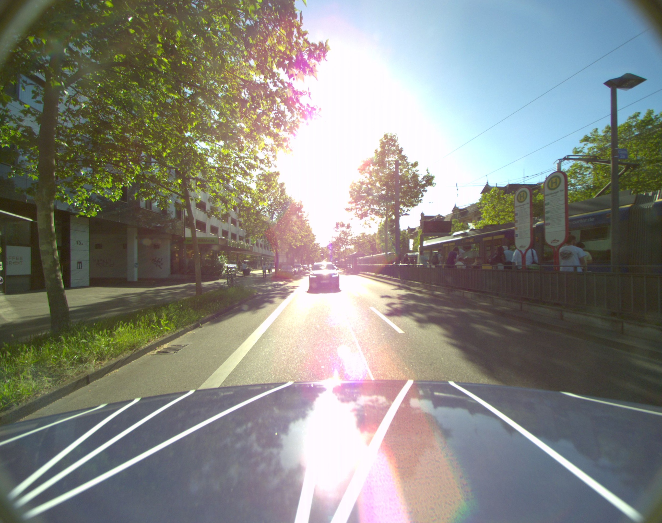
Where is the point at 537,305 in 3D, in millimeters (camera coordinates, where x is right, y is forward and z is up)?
(5063, 5734, -1016)

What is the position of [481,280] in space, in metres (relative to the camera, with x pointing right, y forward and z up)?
(4.93, 7.66, -0.53)

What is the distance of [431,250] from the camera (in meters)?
18.6

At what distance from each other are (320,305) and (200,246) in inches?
821

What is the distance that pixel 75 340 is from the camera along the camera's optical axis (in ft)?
13.6

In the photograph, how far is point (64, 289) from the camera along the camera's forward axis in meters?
13.3

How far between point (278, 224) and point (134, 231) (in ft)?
40.0

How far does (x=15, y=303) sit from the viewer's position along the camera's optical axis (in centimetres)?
902

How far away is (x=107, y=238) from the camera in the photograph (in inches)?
851

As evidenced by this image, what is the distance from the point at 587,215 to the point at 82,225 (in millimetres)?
24542

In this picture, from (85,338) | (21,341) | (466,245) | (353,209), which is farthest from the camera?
(353,209)

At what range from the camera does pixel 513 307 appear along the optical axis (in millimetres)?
6286

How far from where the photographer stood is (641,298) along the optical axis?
12.8 feet

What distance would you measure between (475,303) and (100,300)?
15251mm

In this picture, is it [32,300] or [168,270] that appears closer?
[32,300]

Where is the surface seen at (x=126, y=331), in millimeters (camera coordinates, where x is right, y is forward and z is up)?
(-4432, 4994, -1437)

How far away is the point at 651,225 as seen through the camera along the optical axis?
6.32 meters

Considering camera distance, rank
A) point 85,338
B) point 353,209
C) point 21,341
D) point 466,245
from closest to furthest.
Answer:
point 85,338 → point 21,341 → point 466,245 → point 353,209

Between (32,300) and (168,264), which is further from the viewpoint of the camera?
(168,264)

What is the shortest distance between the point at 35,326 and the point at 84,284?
10.6 metres

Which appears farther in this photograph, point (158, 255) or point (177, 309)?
point (158, 255)

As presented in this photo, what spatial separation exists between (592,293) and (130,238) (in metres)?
24.9

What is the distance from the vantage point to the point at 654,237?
21.0 ft
